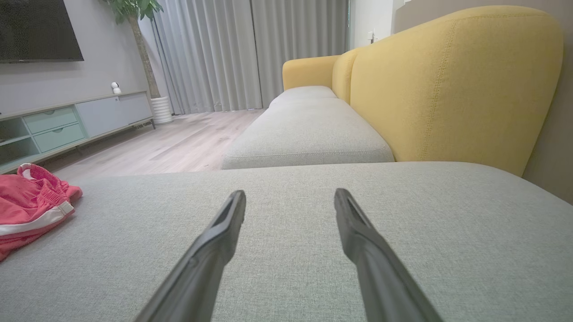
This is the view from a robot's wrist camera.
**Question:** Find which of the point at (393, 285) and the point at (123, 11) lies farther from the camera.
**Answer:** point at (123, 11)

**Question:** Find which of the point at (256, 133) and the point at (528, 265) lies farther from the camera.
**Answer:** point at (256, 133)

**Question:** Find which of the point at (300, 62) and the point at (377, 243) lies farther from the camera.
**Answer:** point at (300, 62)

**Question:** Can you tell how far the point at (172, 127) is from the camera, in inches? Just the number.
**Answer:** 114.1

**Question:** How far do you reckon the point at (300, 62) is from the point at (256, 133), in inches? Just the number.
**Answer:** 88.7

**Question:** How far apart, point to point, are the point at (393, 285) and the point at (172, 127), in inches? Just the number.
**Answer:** 130.1

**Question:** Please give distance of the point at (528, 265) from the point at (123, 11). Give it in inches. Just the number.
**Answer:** 154.4

